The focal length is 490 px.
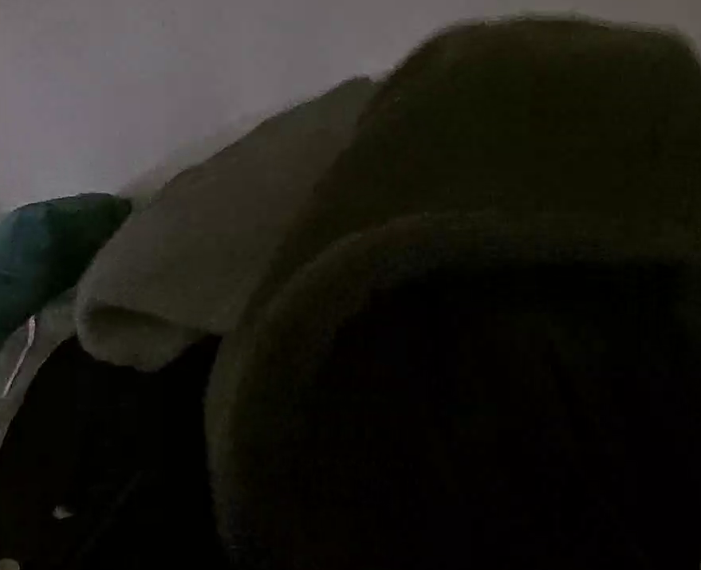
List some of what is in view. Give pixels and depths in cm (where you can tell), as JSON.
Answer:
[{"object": "big dark garment", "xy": [529, 163]}, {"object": "teal pillow", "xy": [3, 288], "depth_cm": 48.3}]

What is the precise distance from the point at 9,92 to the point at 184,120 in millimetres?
365

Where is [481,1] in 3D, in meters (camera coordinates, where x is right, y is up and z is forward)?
(0.200, 0.451, 0.667)

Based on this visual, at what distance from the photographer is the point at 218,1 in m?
0.659

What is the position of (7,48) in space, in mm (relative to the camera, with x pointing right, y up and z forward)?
(-614, 445, 652)

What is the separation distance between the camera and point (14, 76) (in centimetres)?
67.7

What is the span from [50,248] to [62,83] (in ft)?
1.234

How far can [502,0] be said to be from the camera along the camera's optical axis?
2.181 ft

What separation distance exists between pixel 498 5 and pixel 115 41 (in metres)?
0.614

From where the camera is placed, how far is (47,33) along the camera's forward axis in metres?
0.652

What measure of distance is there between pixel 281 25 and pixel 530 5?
396 millimetres

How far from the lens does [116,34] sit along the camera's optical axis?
2.191 feet

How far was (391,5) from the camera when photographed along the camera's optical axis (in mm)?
672

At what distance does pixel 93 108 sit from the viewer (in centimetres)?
72.0

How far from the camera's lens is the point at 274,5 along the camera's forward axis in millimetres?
667
